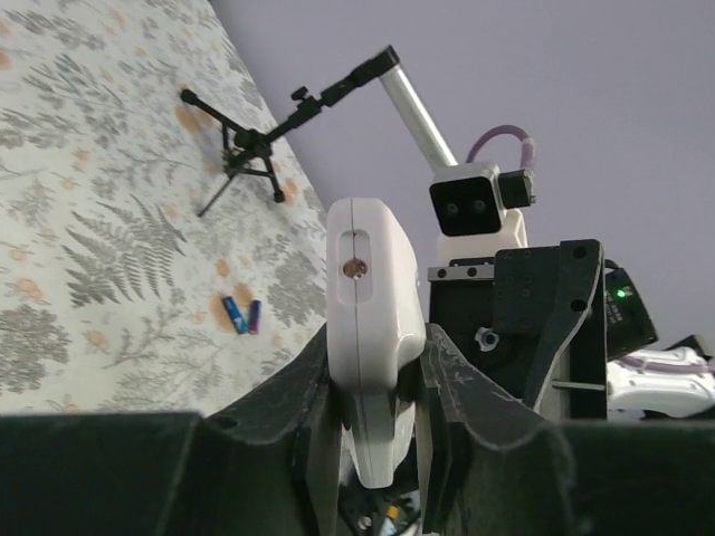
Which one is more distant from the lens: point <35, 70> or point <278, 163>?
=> Point <278, 163>.
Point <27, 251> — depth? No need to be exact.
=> Around 371 millimeters.
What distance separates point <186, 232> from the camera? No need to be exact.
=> Around 526 millimeters.
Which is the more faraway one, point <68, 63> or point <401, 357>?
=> Point <68, 63>.
